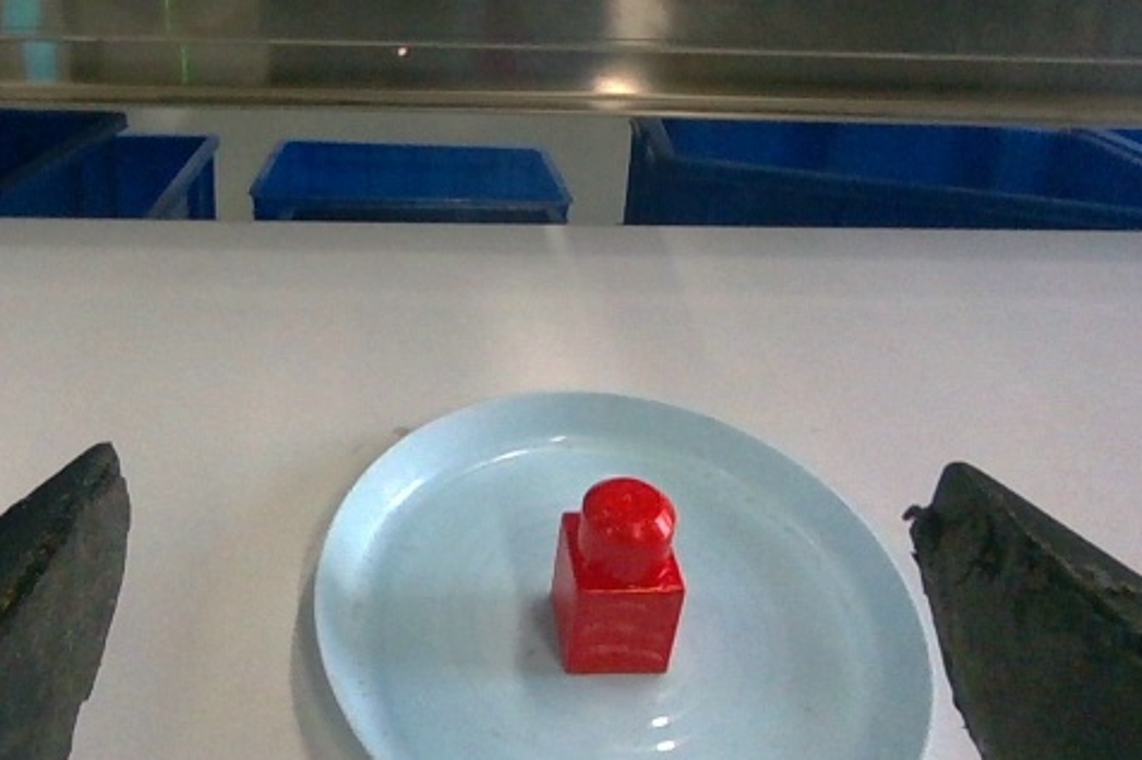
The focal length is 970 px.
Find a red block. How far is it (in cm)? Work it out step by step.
Location: (620, 590)
Edges: (555, 575), (682, 575)
Size in the image = 682 − 555 = 127 px
Real size ≈ 3.7 cm
Distance = focal length × real size / size in the image = 970 × 3.7 / 127 = 28.3 cm
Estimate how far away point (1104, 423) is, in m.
0.421
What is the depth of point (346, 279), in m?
0.502
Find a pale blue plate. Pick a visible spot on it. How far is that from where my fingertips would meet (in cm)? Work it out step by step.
Where the fingertips would meet: at (528, 482), depth ≈ 10.1 cm
Pale blue plate: at (790, 710), depth ≈ 28.3 cm
Forward = object depth − fingertip depth = 28.3 − 10.1 = 18.2 cm
Right of the fingertips ≈ 9.3 cm
Down from the fingertips ≈ 10.9 cm
Total distance = √(forward² + right² + down²) = √(18.2² + 9.3² + 10.9²) = 23.2 cm
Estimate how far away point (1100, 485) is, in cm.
38.6
